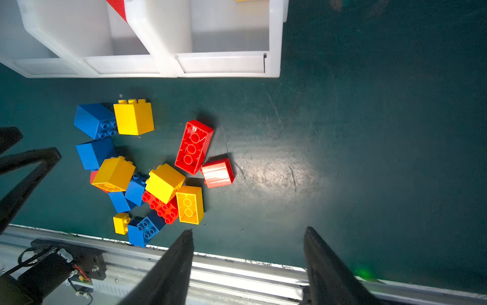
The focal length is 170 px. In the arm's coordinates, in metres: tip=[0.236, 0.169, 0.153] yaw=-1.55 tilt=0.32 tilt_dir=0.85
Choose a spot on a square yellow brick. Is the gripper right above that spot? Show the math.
Square yellow brick: at (115, 172)
Spot straight below the gripper: (267, 154)
Gap right in the picture ≈ -0.218 m
Gap up in the picture ≈ -0.031 m
Picture right, in the arm's axes = (cos(yaw), sin(yaw)) = (cos(-1.55), sin(-1.55)) = (0.021, -1.000)
Picture up, in the arm's axes = (-sin(yaw), cos(yaw)) = (1.000, 0.021)
Move = gap right · picture right + gap up · picture up = -0.218 · (0.021, -1.000) + (-0.031) · (1.000, 0.021) = (-0.036, 0.217) m
Goal = tip + move = (0.236, 0.169) + (-0.036, 0.217) = (0.200, 0.386) m
Distance to move = √((-0.036)² + 0.217²) = 0.220 m
Lined up (within 0.02 m)? 0.220 ≥ 0.02, so no
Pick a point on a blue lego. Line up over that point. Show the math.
Blue lego: at (95, 121)
Spot straight below the gripper: (267, 154)
Gap right in the picture ≈ -0.237 m
Gap up in the picture ≈ 0.038 m
Picture right, in the arm's axes = (cos(yaw), sin(yaw)) = (cos(-1.55), sin(-1.55)) = (0.021, -1.000)
Picture up, in the arm's axes = (-sin(yaw), cos(yaw)) = (1.000, 0.021)
Move = gap right · picture right + gap up · picture up = -0.237 · (0.021, -1.000) + 0.038 · (1.000, 0.021) = (0.033, 0.238) m
Goal = tip + move = (0.236, 0.169) + (0.033, 0.238) = (0.269, 0.407) m
Distance to move = √(0.033² + 0.238²) = 0.240 m
Lined up before the move (within 0.02 m)? 0.240 ≥ 0.02, so no
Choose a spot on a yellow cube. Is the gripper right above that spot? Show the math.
Yellow cube: at (132, 112)
Spot straight below the gripper: (267, 154)
Gap right in the picture ≈ -0.173 m
Gap up in the picture ≈ 0.051 m
Picture right, in the arm's axes = (cos(yaw), sin(yaw)) = (cos(-1.55), sin(-1.55)) = (0.021, -1.000)
Picture up, in the arm's axes = (-sin(yaw), cos(yaw)) = (1.000, 0.021)
Move = gap right · picture right + gap up · picture up = -0.173 · (0.021, -1.000) + 0.051 · (1.000, 0.021) = (0.047, 0.174) m
Goal = tip + move = (0.236, 0.169) + (0.047, 0.174) = (0.283, 0.343) m
Distance to move = √(0.047² + 0.174²) = 0.180 m
Lined up (within 0.02 m)? 0.180 ≥ 0.02, so no
